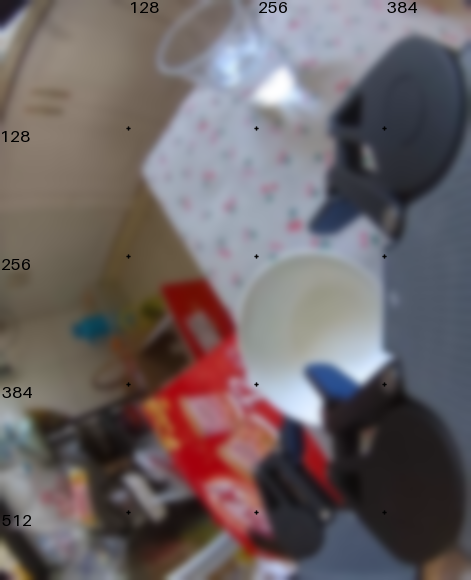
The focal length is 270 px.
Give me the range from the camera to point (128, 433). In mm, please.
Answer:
Roughly 1155 mm from the viewpoint.
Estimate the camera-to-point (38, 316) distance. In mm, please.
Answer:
Looks like 1262 mm.
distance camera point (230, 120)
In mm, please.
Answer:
I'd estimate 226 mm.
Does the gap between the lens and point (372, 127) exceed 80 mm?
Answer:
Nope.
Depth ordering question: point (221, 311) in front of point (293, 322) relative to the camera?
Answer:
Nope.
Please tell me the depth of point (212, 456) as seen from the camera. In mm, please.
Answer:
The camera is 371 mm from point (212, 456).
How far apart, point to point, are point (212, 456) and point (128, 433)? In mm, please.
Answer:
I'd say 1053 mm.
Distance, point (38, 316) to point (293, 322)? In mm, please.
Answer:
They're about 1695 mm apart.
